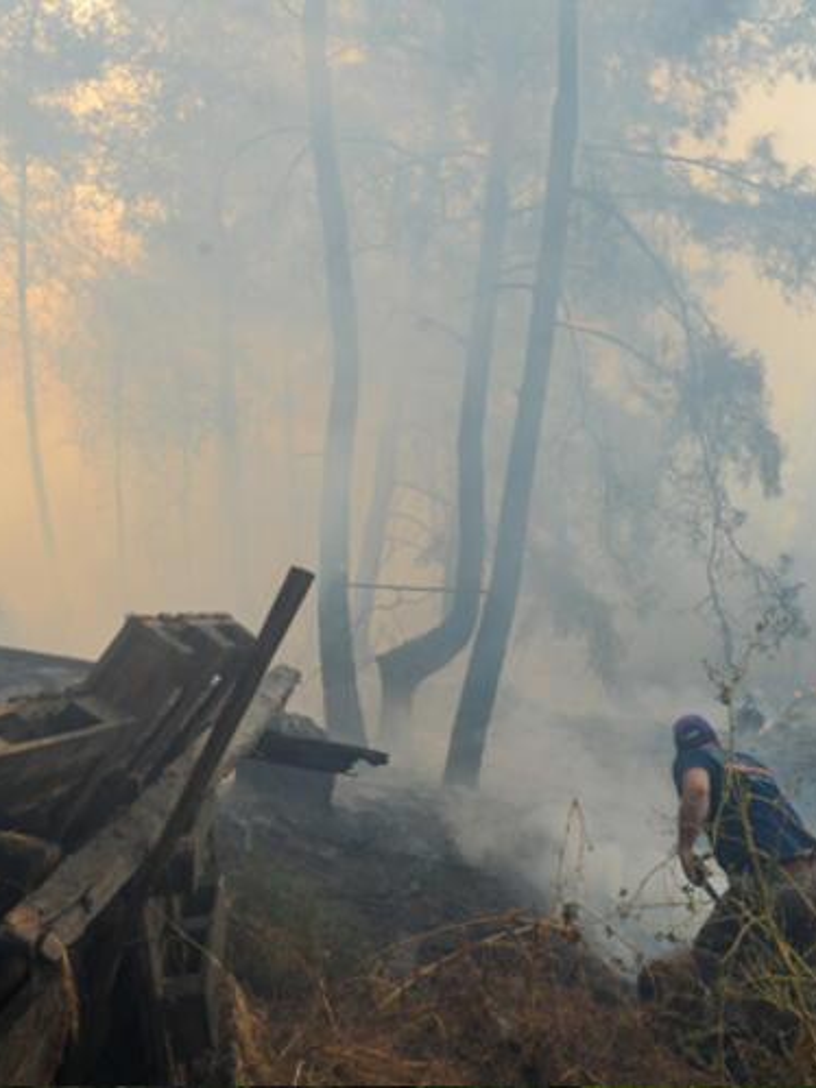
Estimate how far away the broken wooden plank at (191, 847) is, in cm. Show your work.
Endpoints: (218, 802), (156, 894)
Actual size ≈ 40.8 cm
Apparent size = sqrt((218 - 156)^2 + (894 - 802)^2) = 111 px
Focal length ≈ 1010 px
Distance = focal length * actual size / apparent size = 1010 * 40.8 / 111 = 371.2 cm
